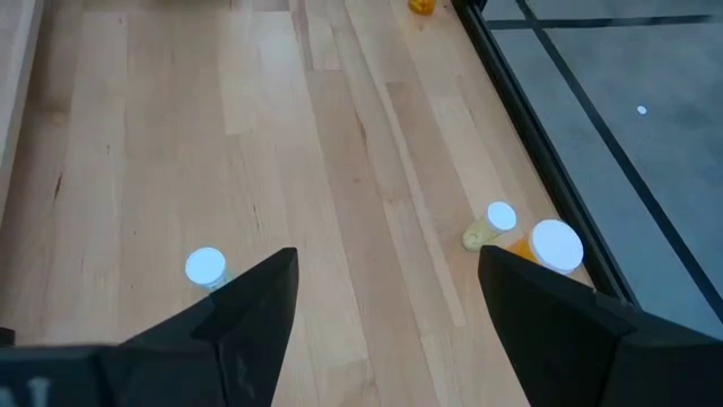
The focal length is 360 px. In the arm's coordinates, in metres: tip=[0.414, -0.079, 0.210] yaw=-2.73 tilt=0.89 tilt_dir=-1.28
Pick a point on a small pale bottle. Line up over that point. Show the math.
Small pale bottle: pixel (207, 273)
Where the gripper would land: (337, 356)
Gap right in the image: about -0.098 m
Gap up in the image: about 0.044 m
Image right, in the arm's axes = (cos(yaw), sin(yaw)) = (cos(-2.73), sin(-2.73)) = (-0.916, -0.400)
Image up, in the arm's axes = (-sin(yaw), cos(yaw)) = (0.400, -0.916)
Move = gap right * image right + gap up * image up = -0.098 * (-0.916, -0.400) + 0.044 * (0.400, -0.916) = (0.107, -0.001) m
Goal = tip + move = (0.414, -0.079) + (0.107, -0.001) = (0.521, -0.080) m
Length of the move = sqrt(0.107^2 + (-0.001)^2) = 0.107 m
Already lined up (within 0.02 m)? 0.107 >= 0.02, so no
